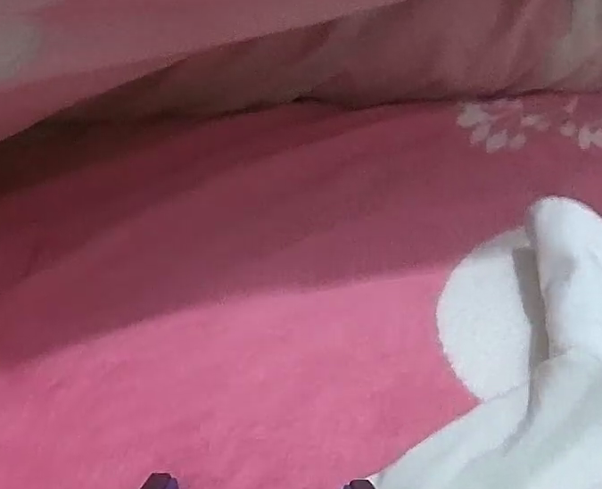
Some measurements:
- pixel (551, 149) depth value: 33.9 centimeters
- pixel (540, 9) z distance from camera: 33.6 centimeters
- pixel (274, 108) depth: 33.4 centimeters
- pixel (417, 206) distance from lens: 27.6 centimeters
